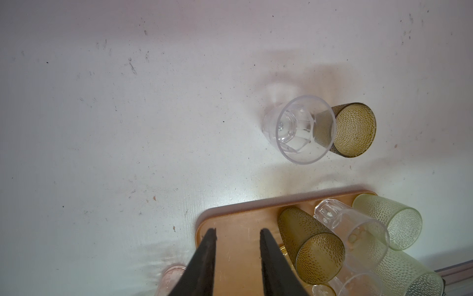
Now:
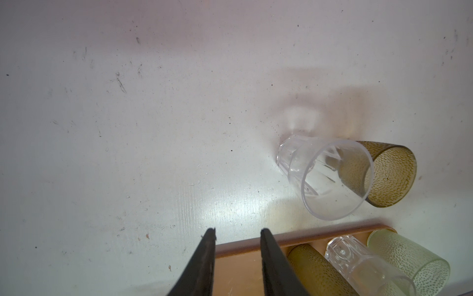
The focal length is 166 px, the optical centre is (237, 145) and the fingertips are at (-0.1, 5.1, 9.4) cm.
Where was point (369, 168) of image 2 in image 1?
[333, 123]
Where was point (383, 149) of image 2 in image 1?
[344, 106]
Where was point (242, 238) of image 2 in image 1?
[236, 201]
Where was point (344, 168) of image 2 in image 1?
[316, 129]
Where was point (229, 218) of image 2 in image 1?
[224, 183]
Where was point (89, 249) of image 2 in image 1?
[106, 209]
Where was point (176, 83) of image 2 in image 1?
[176, 65]
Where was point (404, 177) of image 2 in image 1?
[368, 133]
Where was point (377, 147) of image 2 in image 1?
[341, 106]
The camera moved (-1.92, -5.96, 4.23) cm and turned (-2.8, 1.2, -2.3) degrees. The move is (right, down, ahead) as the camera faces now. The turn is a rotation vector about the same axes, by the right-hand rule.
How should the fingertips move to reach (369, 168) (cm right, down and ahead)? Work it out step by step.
Match in image 1: (333, 123)
Lens distortion: small
Corrected for the turn = (333, 123) rotated by (2.8, -1.2, 2.3) degrees = (330, 119)
Shift in y = 119 - 168 = -49 px
Pixels from centre = 119 - 145 = -26 px
Depth = (focal length · move down - pixels from centre · move ahead) / shift = (166 · (-5.96) - (-26) · 4.23) / (-49) = (-989.36 - (-109.98)) / (-49) = -879.38 / (-49) = 17.9 cm
Right of the camera = (x - centre x) · depth / focal length = (369 - 237) · 17.9 / 166 = 14.2 cm
Down from the camera = (y - centre y) · depth / focal length = (168 - 145) · 17.9 / 166 = 2.5 cm
Offset = (right, down, depth) - fingertips = (14.2, 2.5, 17.9) - (-0.1, 5.1, 9.4) = (14.3, -2.6, 8.5) cm
Between the fingers? no
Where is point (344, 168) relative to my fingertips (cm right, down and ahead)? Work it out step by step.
Match in image 1: (316, 129)
Lens distortion: small
Corrected for the turn = (316, 129) rotated by (2.8, -1.2, 2.3) degrees = (313, 124)
Shift in y = 124 - 168 = -44 px
Pixels from centre = 124 - 145 = -21 px
Depth = (focal length · move down - pixels from centre · move ahead) / shift = (166 · (-5.96) - (-21) · 4.23) / (-44) = (-989.36 - (-88.83)) / (-44) = -900.53 / (-44) = 20.5 cm
Right of the camera = (x - centre x) · depth / focal length = (344 - 237) · 20.5 / 166 = 13.2 cm
Down from the camera = (y - centre y) · depth / focal length = (168 - 145) · 20.5 / 166 = 2.8 cm
Offset = (right, down, depth) - fingertips = (13.2, 2.8, 20.5) - (-0.1, 5.1, 9.4) = (13.3, -2.3, 11.1) cm
Between the fingers? no
